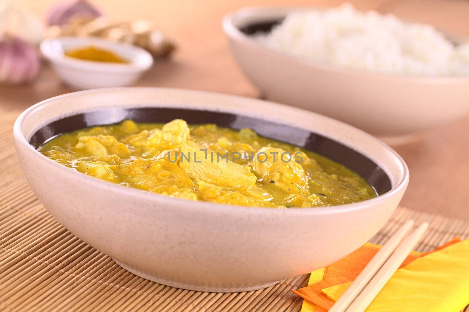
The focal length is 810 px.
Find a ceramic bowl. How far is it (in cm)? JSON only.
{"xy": [207, 226], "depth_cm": 31.6}
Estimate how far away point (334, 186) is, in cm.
39.9
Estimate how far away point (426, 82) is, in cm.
54.1
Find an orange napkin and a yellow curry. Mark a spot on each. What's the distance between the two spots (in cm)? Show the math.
Orange napkin: at (346, 274), depth ≈ 39.0 cm
Yellow curry: at (207, 164), depth ≈ 37.0 cm
Difference in the image plane ≈ 8.5 cm
Depth difference = 39.0 − 37.0 = 2.0 cm
Straight-line distance = √(difference in the image plane² + depth difference²) = √(8.5² + 2.0²) = 8.7 cm
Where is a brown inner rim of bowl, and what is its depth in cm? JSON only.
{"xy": [223, 121], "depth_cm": 45.3}
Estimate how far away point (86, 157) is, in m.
0.387
